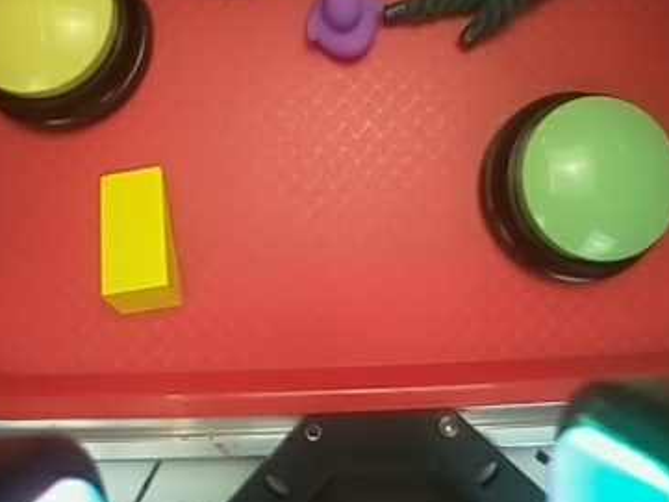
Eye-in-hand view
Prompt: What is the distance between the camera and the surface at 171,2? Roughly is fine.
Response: 29 centimeters.

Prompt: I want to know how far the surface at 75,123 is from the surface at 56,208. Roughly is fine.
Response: Best guess: 4 centimeters.

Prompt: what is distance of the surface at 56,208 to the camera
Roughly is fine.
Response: The camera is 29 centimeters from the surface at 56,208.

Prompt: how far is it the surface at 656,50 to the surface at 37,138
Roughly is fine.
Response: About 31 centimeters apart.

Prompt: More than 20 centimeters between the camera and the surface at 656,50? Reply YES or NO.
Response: YES

